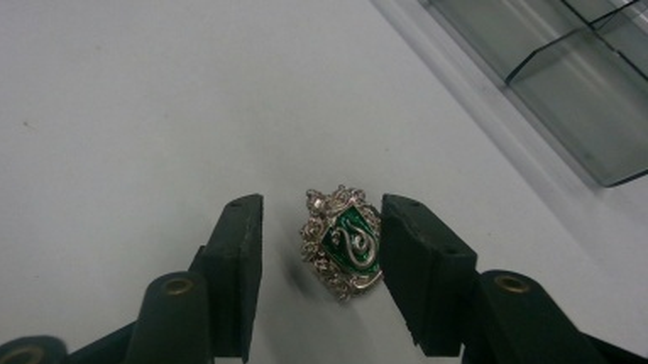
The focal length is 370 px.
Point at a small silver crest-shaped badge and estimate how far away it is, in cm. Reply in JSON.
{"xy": [340, 232], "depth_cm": 12.1}
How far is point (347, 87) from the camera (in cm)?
16.1
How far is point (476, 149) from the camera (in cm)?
15.8
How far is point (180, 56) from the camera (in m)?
0.154
